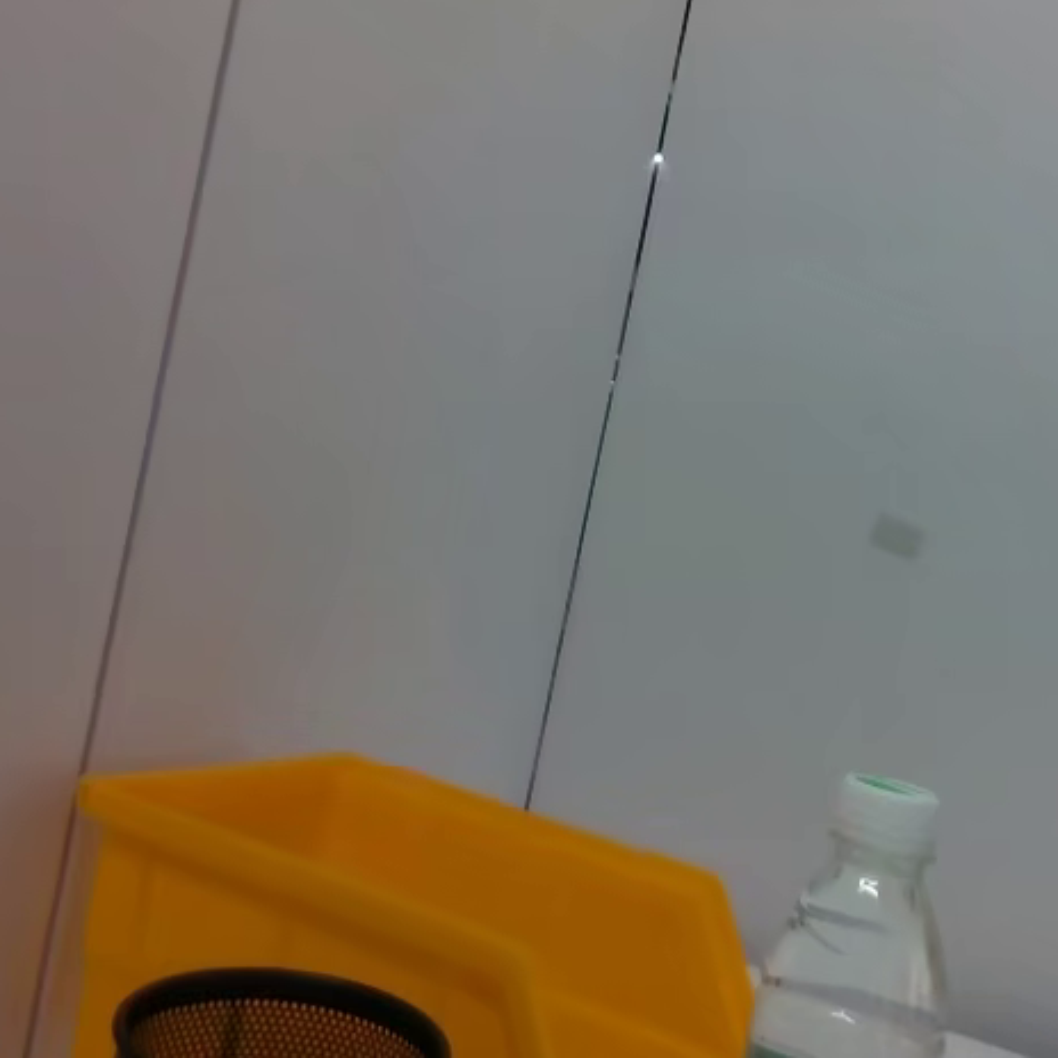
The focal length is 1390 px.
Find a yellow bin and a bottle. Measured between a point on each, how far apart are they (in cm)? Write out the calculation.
Yellow bin: pixel (475, 949), depth ~ 39.5 cm
Bottle: pixel (856, 972), depth ~ 41.8 cm
Gap in the image plane ~ 11.2 cm
Depth gap = 41.8 - 39.5 = 2.3 cm
Total distance = sqrt(gap in the image plane**2 + depth gap**2) = sqrt(11.2**2 + 2.3**2) = 11.4 cm
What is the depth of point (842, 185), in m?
0.841
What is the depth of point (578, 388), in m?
0.839
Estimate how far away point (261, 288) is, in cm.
54.9
